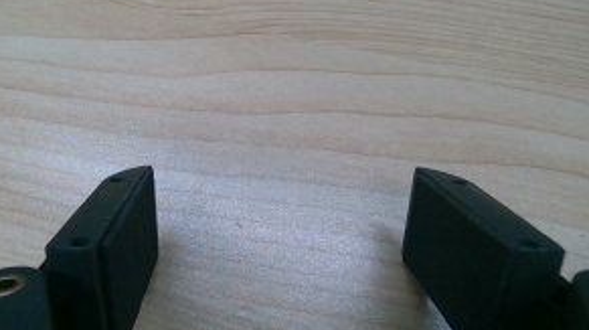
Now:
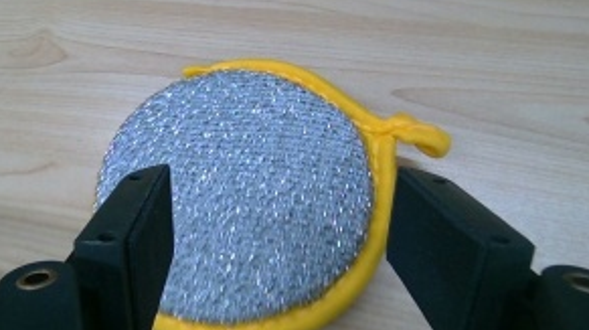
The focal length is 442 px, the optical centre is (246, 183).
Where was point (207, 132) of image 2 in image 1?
out of view
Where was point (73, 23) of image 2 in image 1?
out of view
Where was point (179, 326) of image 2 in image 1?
out of view
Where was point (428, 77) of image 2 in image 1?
out of view
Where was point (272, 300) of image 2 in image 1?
out of view
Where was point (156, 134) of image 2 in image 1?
out of view
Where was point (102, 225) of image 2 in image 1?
on the gripper
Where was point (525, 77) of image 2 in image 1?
out of view
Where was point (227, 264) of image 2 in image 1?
out of view
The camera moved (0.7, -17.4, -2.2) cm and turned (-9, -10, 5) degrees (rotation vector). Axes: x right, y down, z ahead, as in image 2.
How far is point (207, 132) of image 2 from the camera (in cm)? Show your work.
In image 1: out of view, so can't triangulate
Depth ≈ 16.9 cm
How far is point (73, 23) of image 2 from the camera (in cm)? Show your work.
In image 1: out of view, so can't triangulate
Depth ≈ 24.8 cm
